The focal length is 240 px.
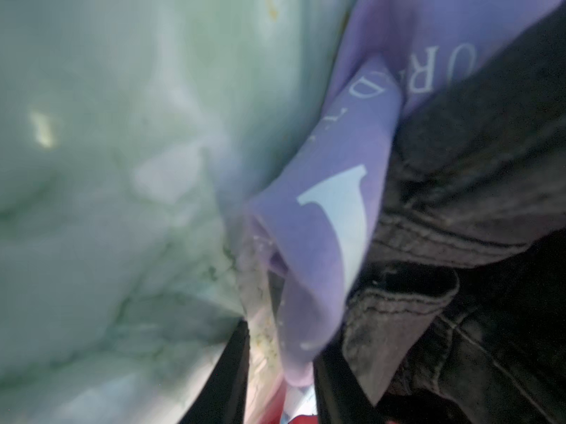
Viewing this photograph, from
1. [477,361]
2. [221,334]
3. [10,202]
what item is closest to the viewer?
[10,202]

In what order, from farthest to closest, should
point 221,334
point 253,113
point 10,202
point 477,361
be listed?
point 477,361
point 221,334
point 253,113
point 10,202

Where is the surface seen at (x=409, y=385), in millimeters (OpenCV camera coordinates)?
(74, 95, 146)

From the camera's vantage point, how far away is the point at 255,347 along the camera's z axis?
0.112 m

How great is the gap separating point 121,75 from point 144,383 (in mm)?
74

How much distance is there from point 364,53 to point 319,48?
0.014 m

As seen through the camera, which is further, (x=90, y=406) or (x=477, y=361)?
(x=477, y=361)

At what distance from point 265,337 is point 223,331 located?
37mm

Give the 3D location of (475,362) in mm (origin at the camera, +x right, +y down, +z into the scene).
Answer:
(86, 63, 112)

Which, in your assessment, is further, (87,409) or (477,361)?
(477,361)

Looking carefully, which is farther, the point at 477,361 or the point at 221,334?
the point at 477,361

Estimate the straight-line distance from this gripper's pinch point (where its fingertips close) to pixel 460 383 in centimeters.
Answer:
9.4

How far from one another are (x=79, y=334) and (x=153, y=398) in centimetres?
4.0

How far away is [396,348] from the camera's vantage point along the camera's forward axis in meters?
0.107

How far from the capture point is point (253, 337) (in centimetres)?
10.6

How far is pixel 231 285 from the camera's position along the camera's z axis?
0.078 metres

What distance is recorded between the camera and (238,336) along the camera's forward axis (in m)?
0.084

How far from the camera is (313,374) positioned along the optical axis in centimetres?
8.2

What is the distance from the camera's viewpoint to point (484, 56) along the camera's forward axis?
49 millimetres

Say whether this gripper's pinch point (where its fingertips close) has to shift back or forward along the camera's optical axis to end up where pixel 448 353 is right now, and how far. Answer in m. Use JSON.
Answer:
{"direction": "forward", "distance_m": 0.025}

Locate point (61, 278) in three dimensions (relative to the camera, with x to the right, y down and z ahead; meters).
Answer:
(-0.038, 0.011, 0.040)

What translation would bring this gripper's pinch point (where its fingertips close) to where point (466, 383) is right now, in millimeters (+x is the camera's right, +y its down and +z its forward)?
(88, 28, 19)

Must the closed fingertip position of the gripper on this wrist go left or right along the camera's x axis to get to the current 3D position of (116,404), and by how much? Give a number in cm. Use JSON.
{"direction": "left", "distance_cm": 4.0}

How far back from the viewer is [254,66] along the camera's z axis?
0.049m

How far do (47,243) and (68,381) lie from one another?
0.106 ft

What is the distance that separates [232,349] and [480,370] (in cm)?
11.1

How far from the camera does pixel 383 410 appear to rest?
159mm
